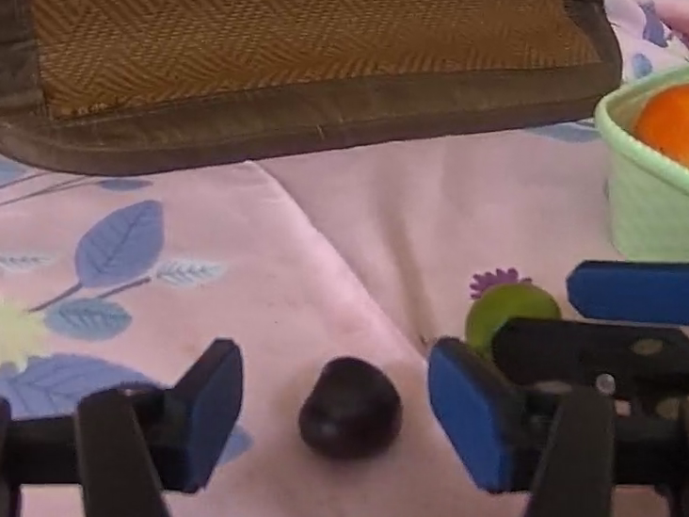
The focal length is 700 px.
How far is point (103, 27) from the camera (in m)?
0.324
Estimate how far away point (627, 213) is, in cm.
25.5
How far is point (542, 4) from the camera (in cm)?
43.2
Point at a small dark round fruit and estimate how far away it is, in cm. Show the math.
Position in the image: (349, 414)
Opposite edges: (328, 458), (378, 369)
Size in the image = √((378 - 328)² + (458 - 369)²) = 102 px
Actual size ≈ 2.5 cm
Distance = focal length · actual size / size in the image = 700 · 2.5 / 102 = 17.2 cm
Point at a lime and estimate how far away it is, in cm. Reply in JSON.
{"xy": [506, 303], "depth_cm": 19.8}
